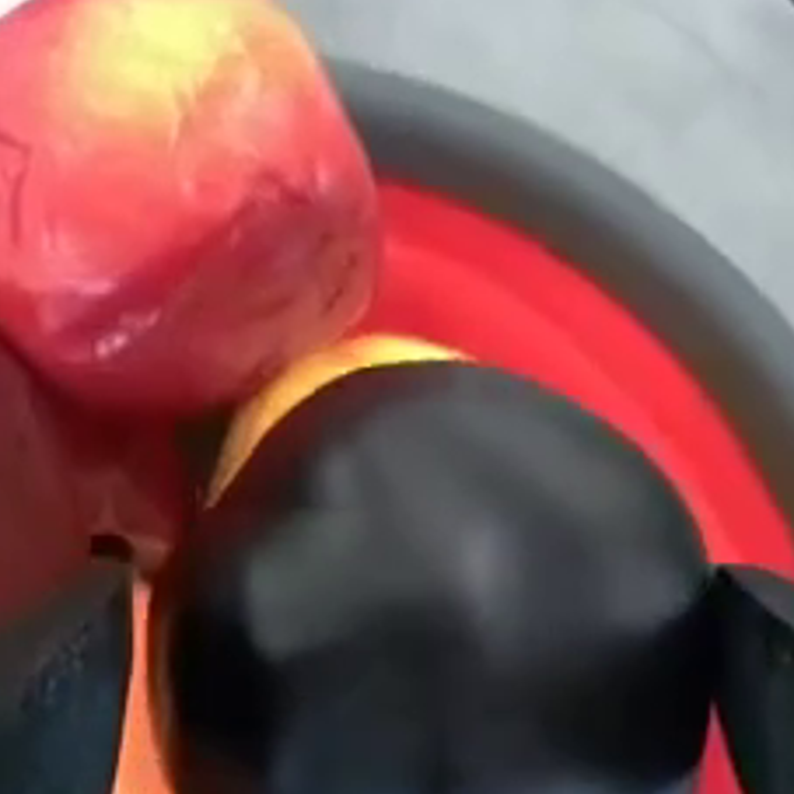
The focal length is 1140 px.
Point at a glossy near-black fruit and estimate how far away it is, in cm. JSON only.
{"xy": [435, 666], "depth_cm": 9.8}
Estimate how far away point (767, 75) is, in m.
1.662
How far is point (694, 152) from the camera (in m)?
1.575
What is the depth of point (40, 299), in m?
0.132
